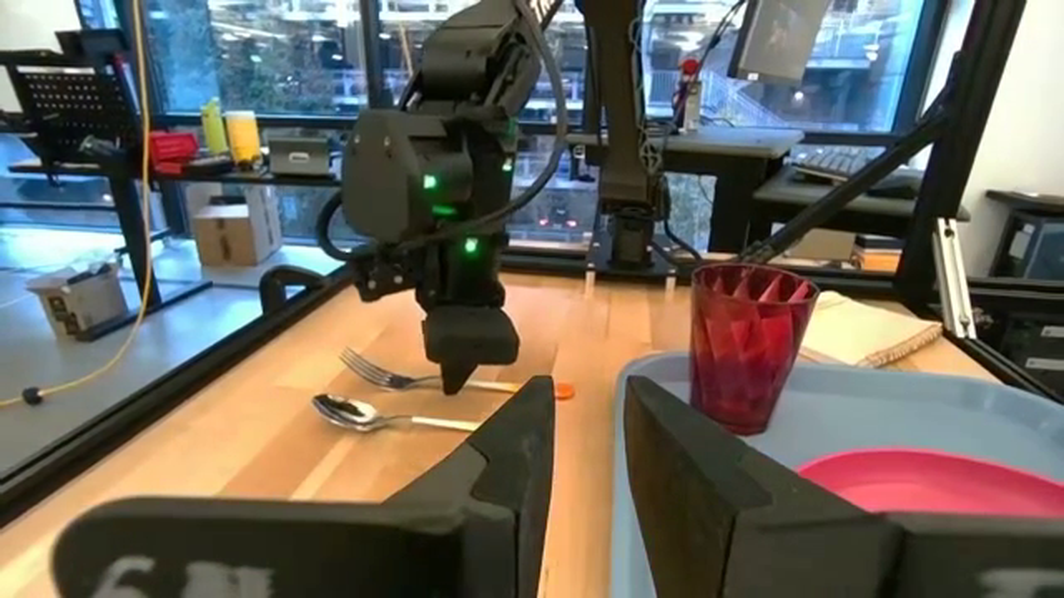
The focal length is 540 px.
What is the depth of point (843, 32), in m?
3.12
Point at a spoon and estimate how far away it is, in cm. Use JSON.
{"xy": [349, 414], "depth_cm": 41.8}
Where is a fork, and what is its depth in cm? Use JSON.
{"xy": [374, 374], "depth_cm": 48.9}
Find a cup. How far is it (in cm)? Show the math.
Pixel: (755, 304)
Edge pixels: (692, 328), (792, 363)
Size in pixels = sqrt((792 - 692)^2 + (363 - 328)^2) = 106 px
Real size ≈ 7.5 cm
Depth = focal length * real size / size in pixels = 540 * 7.5 / 106 = 38.2 cm
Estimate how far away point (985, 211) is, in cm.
294.8
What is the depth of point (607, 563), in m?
0.30
